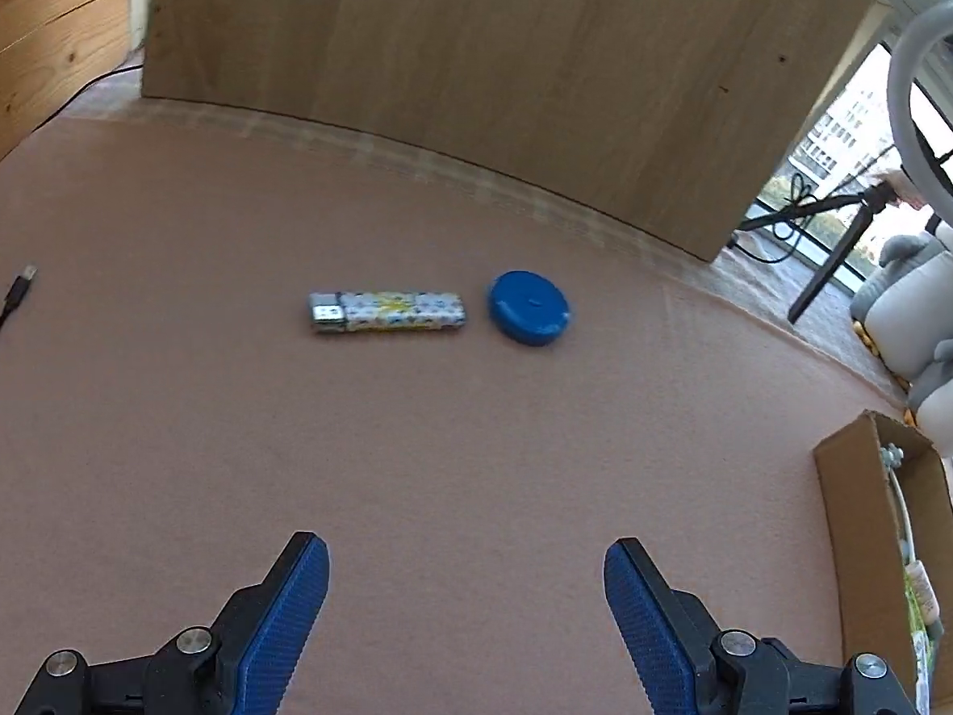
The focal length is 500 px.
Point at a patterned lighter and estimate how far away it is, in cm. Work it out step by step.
Pixel: (388, 314)
Opposite edges: (309, 312), (464, 309)
Span in pixels = sqrt((464 - 309)^2 + (312 - 309)^2) = 155 px
True span: about 8.7 cm
Depth = focal length * true span / span in pixels = 500 * 8.7 / 155 = 28.1 cm
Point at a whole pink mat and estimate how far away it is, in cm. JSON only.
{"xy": [431, 472], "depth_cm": 23.9}
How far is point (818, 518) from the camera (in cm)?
31.4
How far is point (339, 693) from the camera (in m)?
0.17
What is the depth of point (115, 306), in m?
0.22
